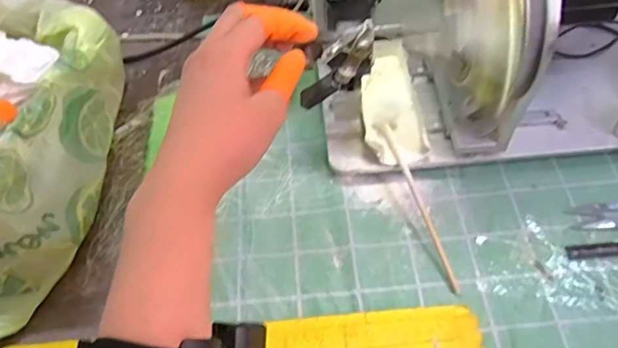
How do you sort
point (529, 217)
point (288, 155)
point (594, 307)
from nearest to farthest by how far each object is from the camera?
point (594, 307) → point (529, 217) → point (288, 155)

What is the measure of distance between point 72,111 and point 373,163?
27.7 centimetres

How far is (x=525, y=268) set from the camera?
0.421m

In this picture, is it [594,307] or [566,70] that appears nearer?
[594,307]

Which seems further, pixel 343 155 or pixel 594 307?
pixel 343 155

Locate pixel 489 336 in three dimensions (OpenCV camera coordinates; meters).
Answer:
(0.133, 0.119, 0.393)

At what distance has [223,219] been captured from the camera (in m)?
0.459

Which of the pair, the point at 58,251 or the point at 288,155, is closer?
the point at 58,251

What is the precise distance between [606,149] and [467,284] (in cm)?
18.1

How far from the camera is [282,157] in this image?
0.497m

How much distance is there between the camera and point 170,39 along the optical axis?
1.972 feet

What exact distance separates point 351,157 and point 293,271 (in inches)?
4.45

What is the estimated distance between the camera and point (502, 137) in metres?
0.438

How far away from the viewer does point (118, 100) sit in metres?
0.537

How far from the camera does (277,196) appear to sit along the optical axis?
18.54 inches

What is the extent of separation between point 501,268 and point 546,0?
0.687 feet

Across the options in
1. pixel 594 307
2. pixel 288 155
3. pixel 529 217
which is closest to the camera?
pixel 594 307

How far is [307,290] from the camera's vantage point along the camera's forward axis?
420mm

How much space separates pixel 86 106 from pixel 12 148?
0.366 ft

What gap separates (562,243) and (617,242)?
4.2 cm

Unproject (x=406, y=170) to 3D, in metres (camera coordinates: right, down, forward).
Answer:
(0.084, -0.004, 0.455)

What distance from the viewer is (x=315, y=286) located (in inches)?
16.63

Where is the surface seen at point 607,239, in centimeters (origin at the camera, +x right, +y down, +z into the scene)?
(24.2, 5.3, 42.9)
